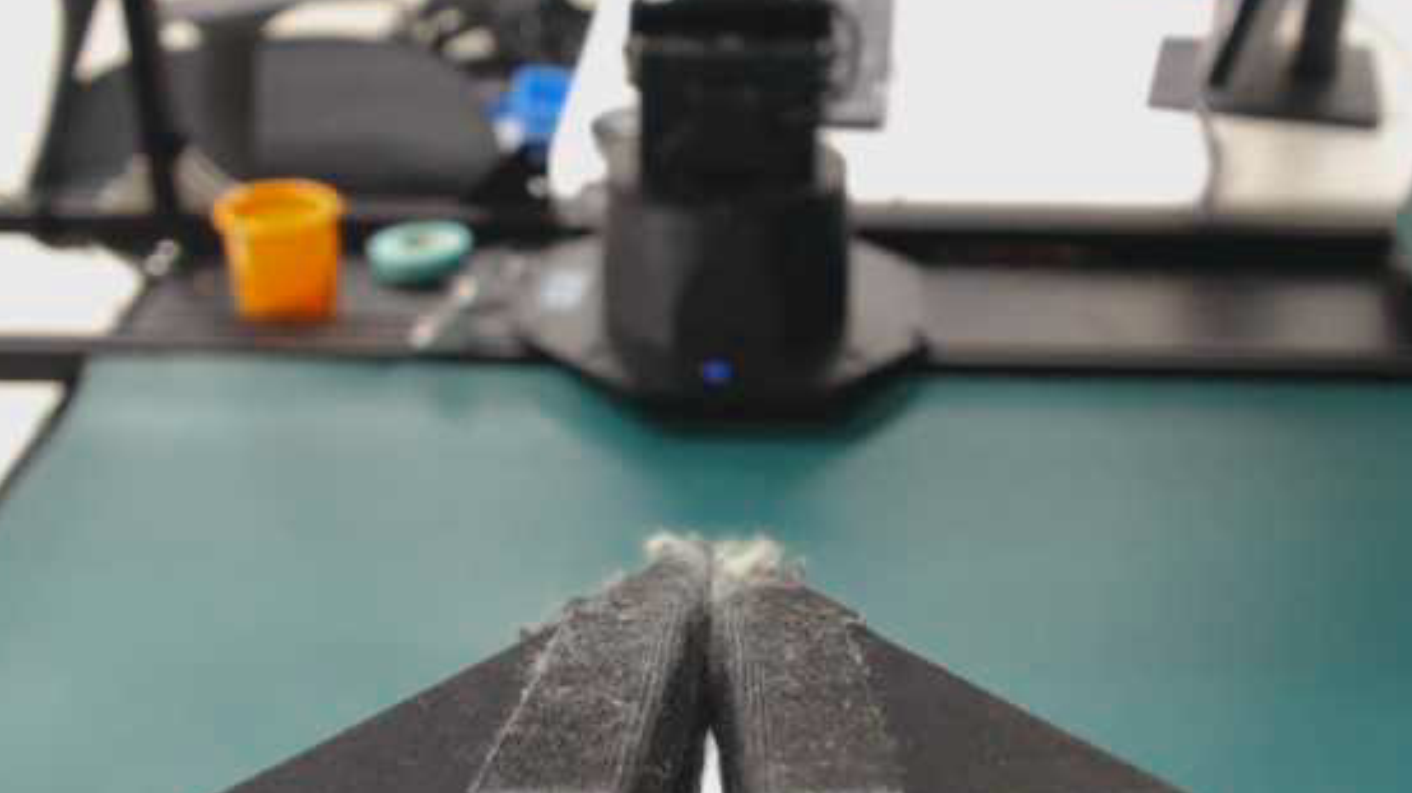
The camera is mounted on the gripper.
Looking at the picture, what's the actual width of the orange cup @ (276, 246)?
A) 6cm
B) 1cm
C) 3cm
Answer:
A
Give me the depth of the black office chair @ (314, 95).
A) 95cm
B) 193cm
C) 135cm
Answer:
B
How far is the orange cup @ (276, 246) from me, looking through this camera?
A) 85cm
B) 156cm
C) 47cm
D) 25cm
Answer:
A
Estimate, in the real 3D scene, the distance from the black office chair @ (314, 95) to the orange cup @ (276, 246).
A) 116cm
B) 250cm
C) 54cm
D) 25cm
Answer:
A
